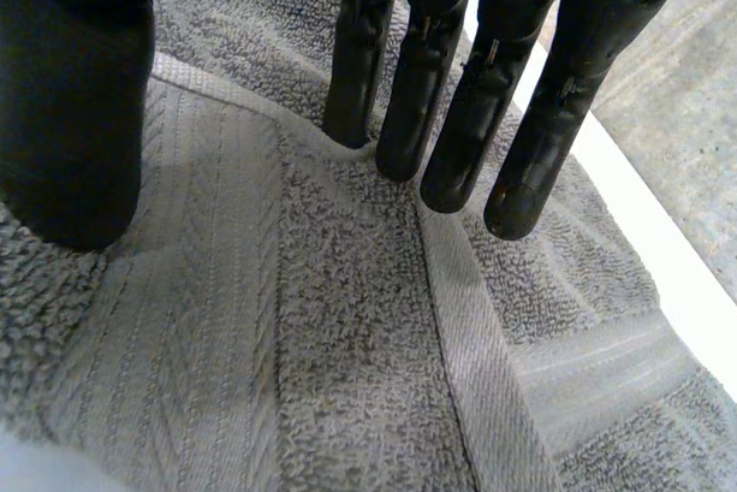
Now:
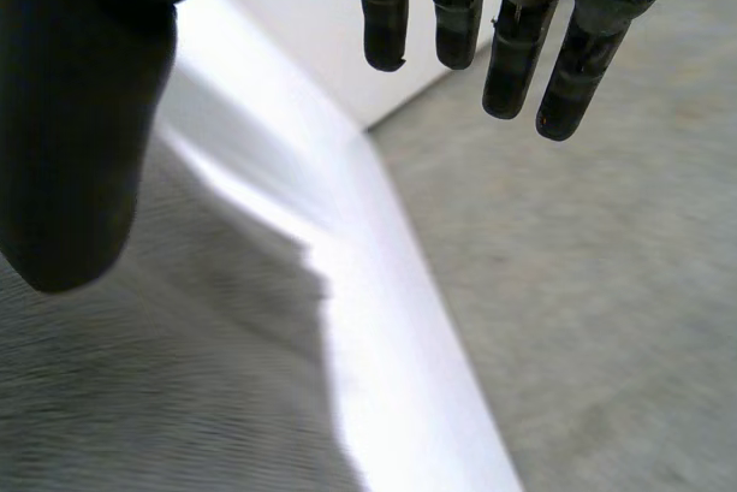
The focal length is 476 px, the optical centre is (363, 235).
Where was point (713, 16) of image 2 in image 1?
out of view
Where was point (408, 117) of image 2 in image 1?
out of view
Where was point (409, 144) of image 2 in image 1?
out of view
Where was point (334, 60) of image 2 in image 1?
out of view
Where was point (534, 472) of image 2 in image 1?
[631, 128]
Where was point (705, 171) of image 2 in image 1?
out of view
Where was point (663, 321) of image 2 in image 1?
out of view
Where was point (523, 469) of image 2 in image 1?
[619, 131]
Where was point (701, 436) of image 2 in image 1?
out of view
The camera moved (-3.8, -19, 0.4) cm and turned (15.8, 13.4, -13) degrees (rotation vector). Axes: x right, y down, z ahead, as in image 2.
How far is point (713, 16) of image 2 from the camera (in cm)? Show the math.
Match in image 1: out of view, so can't triangulate
Estimated depth ≈ 63.3 cm
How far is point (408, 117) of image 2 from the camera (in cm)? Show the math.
Match in image 1: out of view, so can't triangulate
Estimated depth ≈ 86.9 cm
